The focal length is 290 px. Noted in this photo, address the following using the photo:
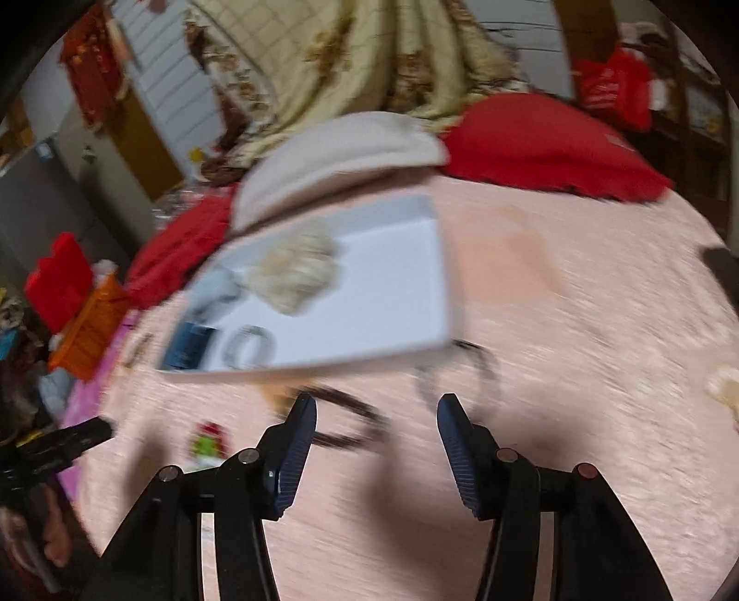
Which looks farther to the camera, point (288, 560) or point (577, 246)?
point (577, 246)

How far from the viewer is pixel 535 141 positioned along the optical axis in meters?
0.284

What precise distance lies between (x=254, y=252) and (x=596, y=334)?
424 mm

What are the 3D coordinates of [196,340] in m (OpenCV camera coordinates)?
(-0.212, 0.015, 0.298)

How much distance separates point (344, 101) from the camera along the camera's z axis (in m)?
0.624

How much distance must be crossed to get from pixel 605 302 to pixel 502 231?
131 mm

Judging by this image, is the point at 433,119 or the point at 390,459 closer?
the point at 390,459

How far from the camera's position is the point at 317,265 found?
27.9 cm

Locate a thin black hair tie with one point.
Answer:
(462,370)

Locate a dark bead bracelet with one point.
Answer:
(351, 421)

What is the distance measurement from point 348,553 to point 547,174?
45.0cm

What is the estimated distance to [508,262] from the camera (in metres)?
0.237

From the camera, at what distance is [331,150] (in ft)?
1.232

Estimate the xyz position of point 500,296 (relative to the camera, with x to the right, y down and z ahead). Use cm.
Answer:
(10.6, -2.7, 21.8)

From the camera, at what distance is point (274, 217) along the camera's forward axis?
0.478 metres

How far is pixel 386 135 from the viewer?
353 mm

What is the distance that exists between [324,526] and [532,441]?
0.468 ft

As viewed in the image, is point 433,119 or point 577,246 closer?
point 577,246

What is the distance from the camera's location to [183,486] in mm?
61
